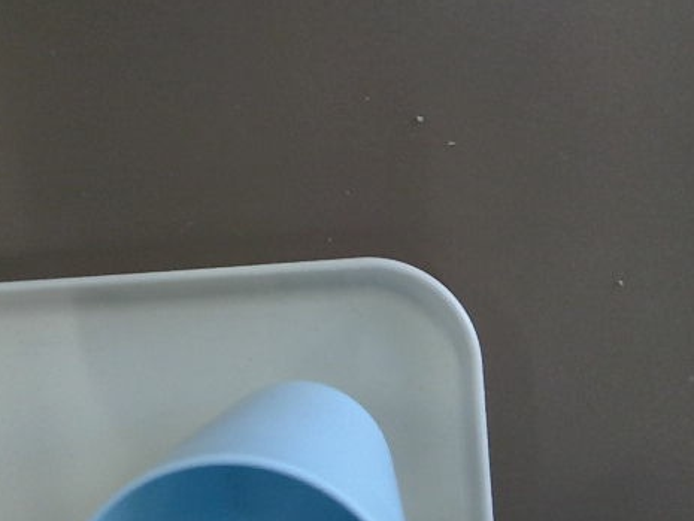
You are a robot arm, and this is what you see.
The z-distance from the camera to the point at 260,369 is twenty-three centimetres.
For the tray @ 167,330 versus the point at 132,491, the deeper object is the tray @ 167,330.
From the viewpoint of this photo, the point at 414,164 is twenty-two centimetres away.
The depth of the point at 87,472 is twenty-four centimetres.
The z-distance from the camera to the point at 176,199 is twenty-three centimetres.
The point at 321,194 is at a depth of twenty-three centimetres.
